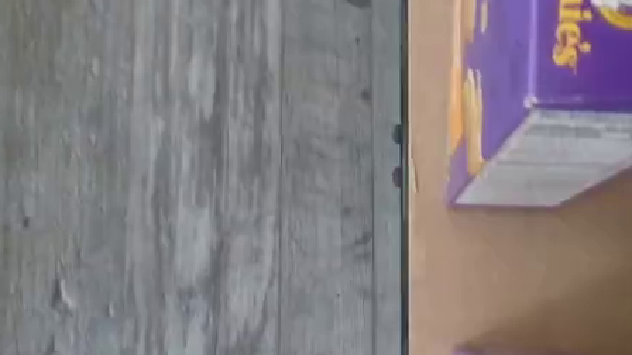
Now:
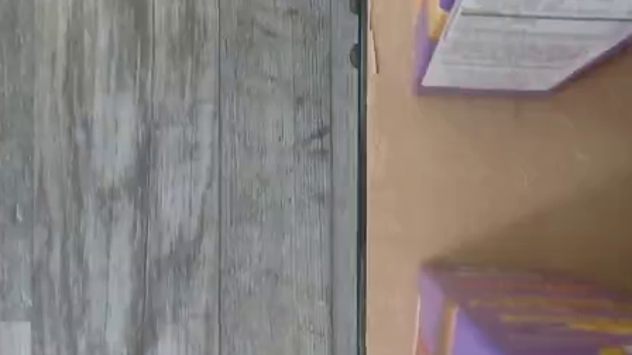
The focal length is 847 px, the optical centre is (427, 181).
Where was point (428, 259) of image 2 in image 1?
[460, 344]
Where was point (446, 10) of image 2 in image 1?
[485, 160]
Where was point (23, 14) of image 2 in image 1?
[120, 144]
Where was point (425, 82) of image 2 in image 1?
[458, 201]
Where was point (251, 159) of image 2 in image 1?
[306, 261]
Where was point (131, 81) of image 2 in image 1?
[209, 196]
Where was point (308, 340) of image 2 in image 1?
out of view
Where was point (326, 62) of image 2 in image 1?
[368, 180]
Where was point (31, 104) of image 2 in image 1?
[125, 218]
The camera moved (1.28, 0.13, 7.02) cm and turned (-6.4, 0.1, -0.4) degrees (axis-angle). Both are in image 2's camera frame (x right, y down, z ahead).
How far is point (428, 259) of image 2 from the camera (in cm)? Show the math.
Match in image 1: (460, 344)
Lens distortion: small
Without the rotation = (460, 344) rotated by (6.4, -0.1, 0.4) degrees = (457, 248)
Shift in x = 457 − 428 = 29 px
Pixels from centre = 457 − 427 = 30 px
Depth = (focal length × move right − pixels from centre × move ahead) ÷ shift = (847 × 1.28 − 30 × 7.02) ÷ 29 = (1084.16 − 210.6) ÷ 29 = 873.56 ÷ 29 = 30.1 cm
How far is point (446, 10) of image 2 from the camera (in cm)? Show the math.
Match in image 1: (485, 160)
Lens distortion: small
Without the rotation = (485, 160) rotated by (6.4, -0.1, 0.4) degrees = (485, 65)
Shift in y = 65 − 10 = 55 px
Pixels from centre = 65 − 181 = -116 px
Depth = (focal length × move down − pixels from centre × move ahead) ÷ shift = (847 × 0.13 − (-116) × 7.02) ÷ 55 = (110.11 − (-814.32)) ÷ 55 = 924.43 ÷ 55 = 16.8 cm
